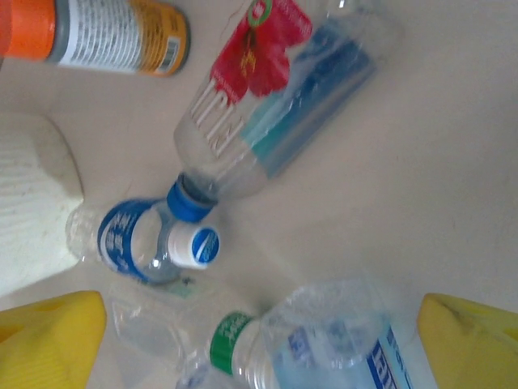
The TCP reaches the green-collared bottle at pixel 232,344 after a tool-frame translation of 1.7 cm left, 9.7 cm down and 6.4 cm forward.
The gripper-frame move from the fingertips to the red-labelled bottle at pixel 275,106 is 0.6 cm right, 4.4 cm up and 7.4 cm forward.
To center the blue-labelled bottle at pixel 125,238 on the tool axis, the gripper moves 9.2 cm left and 5.2 cm down.
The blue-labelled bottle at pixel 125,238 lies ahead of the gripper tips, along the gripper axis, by 11.0 cm.
